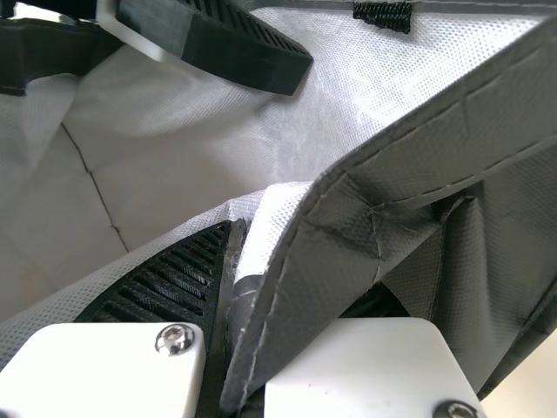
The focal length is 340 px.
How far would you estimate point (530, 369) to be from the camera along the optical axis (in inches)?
11.75

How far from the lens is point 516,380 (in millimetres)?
296

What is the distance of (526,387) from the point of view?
29.1cm
